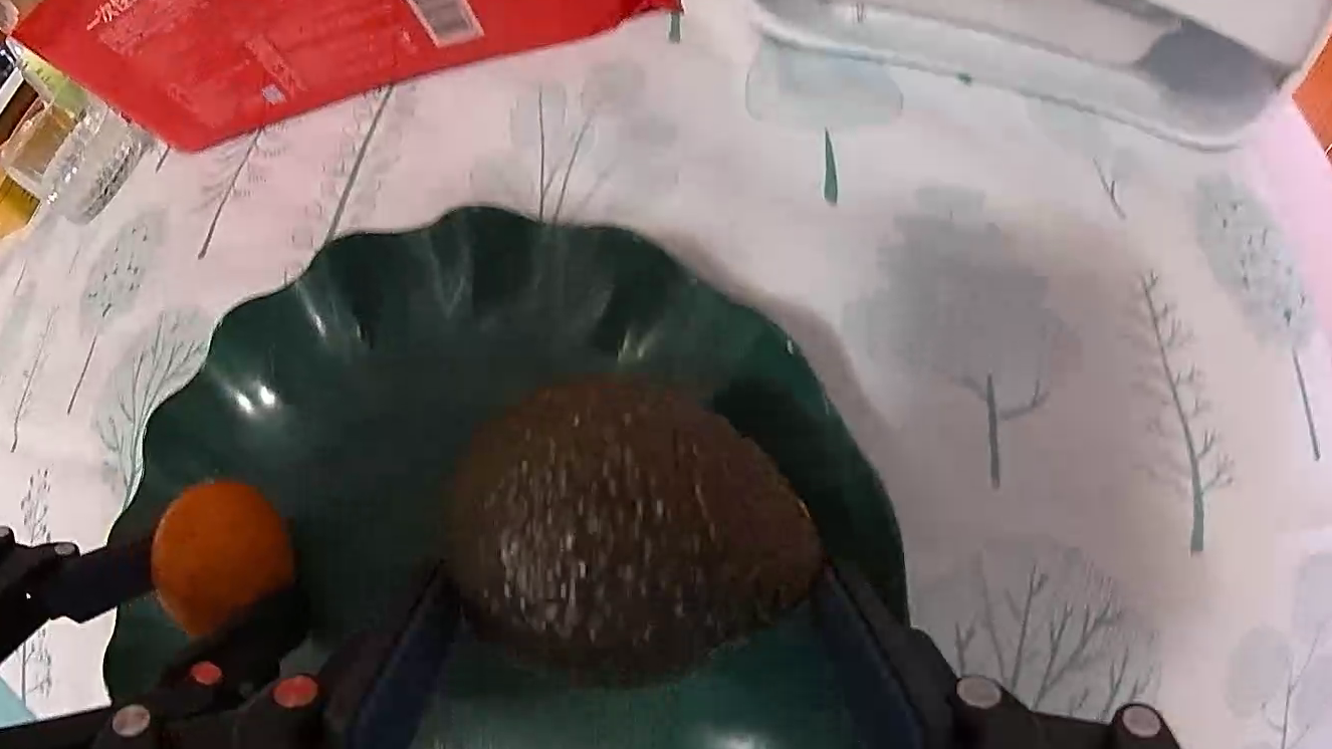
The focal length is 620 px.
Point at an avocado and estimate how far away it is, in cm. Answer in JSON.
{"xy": [629, 523], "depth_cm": 9.7}
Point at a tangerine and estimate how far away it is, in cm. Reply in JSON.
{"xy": [224, 555], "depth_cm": 13.4}
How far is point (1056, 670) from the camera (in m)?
0.12
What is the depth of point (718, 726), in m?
0.12
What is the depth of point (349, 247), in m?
0.17
